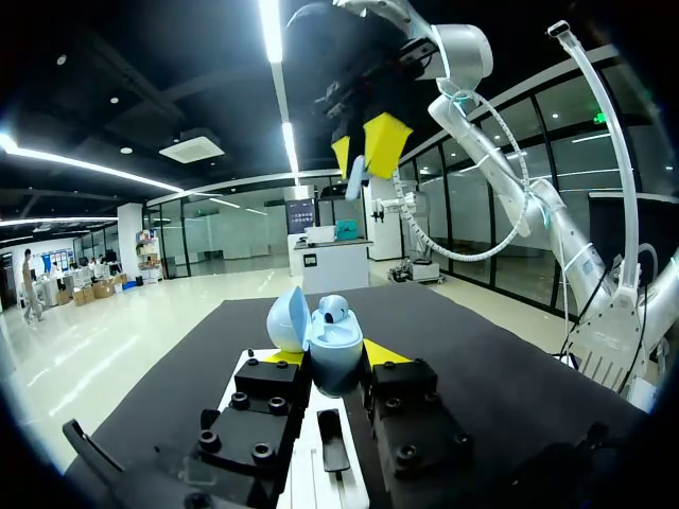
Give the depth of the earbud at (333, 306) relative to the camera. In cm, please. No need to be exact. Its depth is about 11 centimetres.
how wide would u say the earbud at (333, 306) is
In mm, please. 15 millimetres wide.
